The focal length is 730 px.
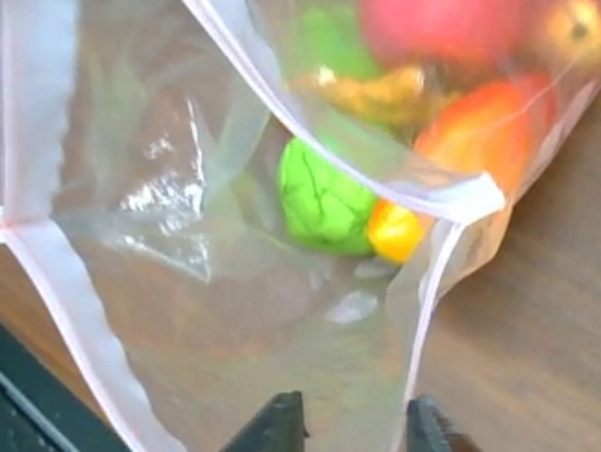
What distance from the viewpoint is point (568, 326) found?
0.37 m

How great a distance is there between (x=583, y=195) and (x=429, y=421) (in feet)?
0.97

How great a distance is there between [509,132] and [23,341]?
35.6cm

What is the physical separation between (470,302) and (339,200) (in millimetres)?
109

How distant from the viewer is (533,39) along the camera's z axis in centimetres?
35.0

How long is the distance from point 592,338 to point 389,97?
0.530 feet

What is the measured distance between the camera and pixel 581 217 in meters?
0.38

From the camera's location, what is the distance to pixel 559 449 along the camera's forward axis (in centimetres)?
35.8

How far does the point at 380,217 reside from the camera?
1.068 ft

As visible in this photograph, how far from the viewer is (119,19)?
0.17 metres

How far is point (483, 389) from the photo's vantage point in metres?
0.38

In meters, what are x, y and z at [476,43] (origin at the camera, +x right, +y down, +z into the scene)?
(0.081, -0.082, 0.340)

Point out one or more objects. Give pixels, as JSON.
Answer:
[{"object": "bag", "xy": [215, 176]}]

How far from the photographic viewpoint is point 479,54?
0.34 metres

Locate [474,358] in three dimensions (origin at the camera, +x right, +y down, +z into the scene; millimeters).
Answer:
(95, 72, 385)
